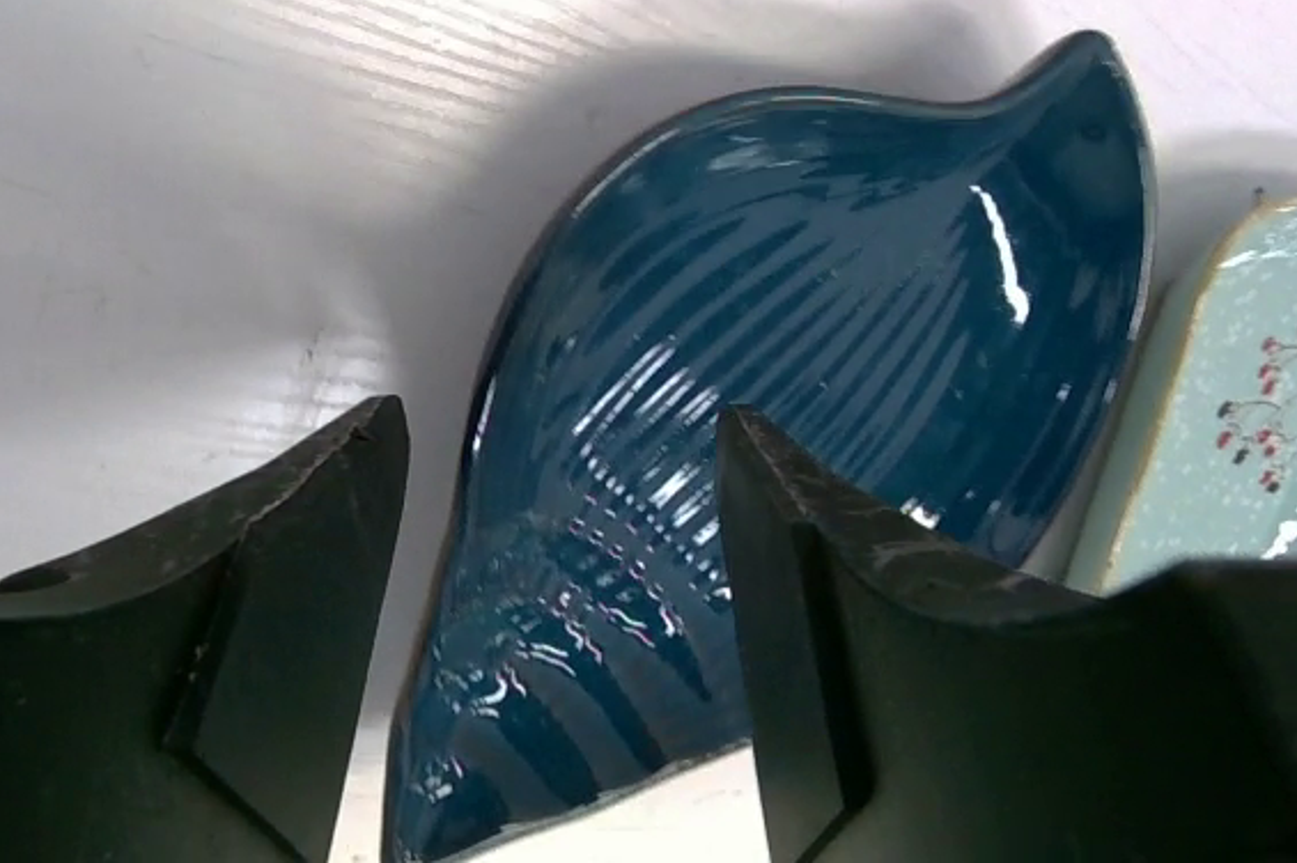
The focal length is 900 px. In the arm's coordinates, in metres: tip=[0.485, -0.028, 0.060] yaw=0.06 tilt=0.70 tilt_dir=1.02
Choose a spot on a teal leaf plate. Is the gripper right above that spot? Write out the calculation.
Teal leaf plate: pixel (836, 338)
Spot straight below the gripper: (523, 389)
Offset right in the image ≈ 0.071 m
Offset up in the image ≈ 0.000 m
Image right, in the arm's axes = (cos(yaw), sin(yaw)) = (cos(0.06), sin(0.06)) = (0.998, 0.060)
Image up, in the arm's axes = (-sin(yaw), cos(yaw)) = (-0.060, 0.998)
Move = offset right · image right + offset up · image up = 0.071 · (0.998, 0.060) + 0.000 · (-0.060, 0.998) = (0.071, 0.004) m
New position = tip + move = (0.485, -0.028) + (0.071, 0.004) = (0.556, -0.024) m
Distance to move = √(0.071² + 0.004²) = 0.071 m
Lined up (within 0.02 m)? 0.071 ≥ 0.02, so no
